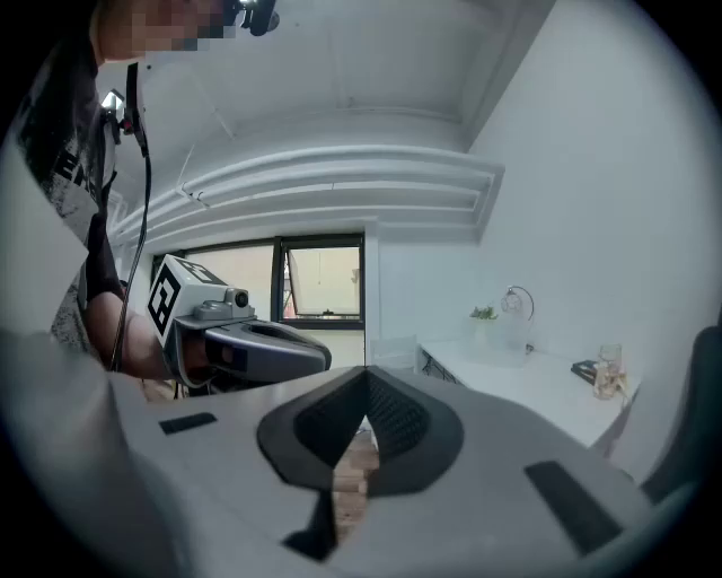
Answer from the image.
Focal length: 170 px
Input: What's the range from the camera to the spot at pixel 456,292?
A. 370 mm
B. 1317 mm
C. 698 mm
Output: B. 1317 mm
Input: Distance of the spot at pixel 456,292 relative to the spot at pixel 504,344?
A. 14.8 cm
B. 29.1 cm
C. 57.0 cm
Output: C. 57.0 cm
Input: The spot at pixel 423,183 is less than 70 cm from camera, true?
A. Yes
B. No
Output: B. No
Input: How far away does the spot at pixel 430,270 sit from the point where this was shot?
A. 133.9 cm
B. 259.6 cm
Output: A. 133.9 cm
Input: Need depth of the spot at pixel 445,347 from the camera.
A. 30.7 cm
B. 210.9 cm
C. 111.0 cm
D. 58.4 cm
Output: C. 111.0 cm
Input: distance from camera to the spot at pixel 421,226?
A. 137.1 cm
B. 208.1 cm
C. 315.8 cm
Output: A. 137.1 cm
